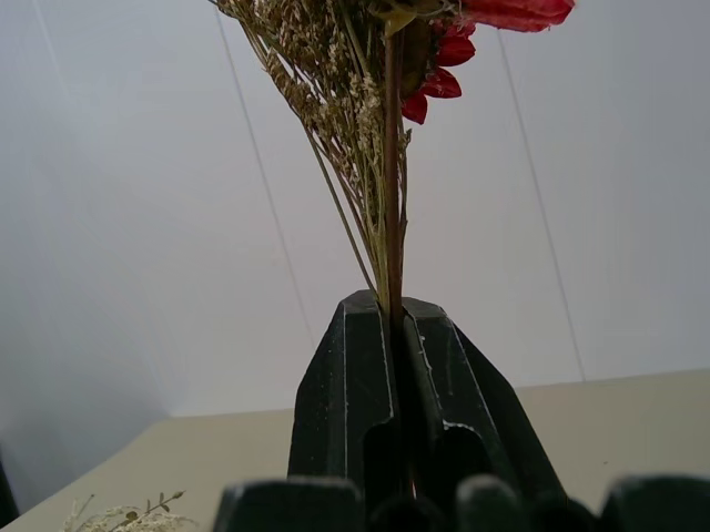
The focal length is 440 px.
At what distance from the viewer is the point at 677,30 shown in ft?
1.52

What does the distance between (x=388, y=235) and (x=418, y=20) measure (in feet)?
0.15

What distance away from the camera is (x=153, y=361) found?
0.89m

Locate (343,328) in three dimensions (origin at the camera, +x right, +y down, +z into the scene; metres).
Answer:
(-0.001, 0.011, 0.075)

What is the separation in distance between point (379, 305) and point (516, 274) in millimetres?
535

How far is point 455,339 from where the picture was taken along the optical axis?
0.07 metres

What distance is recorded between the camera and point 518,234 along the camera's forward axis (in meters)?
0.57

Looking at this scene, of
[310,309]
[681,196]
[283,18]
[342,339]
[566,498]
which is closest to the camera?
[566,498]

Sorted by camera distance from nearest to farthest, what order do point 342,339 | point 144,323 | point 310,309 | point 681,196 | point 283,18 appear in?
point 342,339, point 283,18, point 681,196, point 310,309, point 144,323

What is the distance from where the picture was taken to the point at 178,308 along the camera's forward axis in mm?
836

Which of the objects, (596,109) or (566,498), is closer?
(566,498)

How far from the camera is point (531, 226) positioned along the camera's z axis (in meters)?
0.56

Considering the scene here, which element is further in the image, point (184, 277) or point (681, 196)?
point (184, 277)

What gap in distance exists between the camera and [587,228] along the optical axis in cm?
53.2

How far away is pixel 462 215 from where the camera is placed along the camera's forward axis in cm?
59.1

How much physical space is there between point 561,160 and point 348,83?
0.52m

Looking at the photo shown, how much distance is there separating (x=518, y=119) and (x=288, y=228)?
0.38 metres

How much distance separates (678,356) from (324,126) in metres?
0.59

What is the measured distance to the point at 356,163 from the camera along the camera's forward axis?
0.09 meters

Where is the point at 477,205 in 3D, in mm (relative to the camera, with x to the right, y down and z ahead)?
(167, -78, 580)

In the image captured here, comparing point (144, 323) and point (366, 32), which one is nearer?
point (366, 32)

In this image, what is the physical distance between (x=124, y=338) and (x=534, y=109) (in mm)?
859

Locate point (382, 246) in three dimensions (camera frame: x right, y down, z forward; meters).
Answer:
(0.006, -0.004, 0.085)
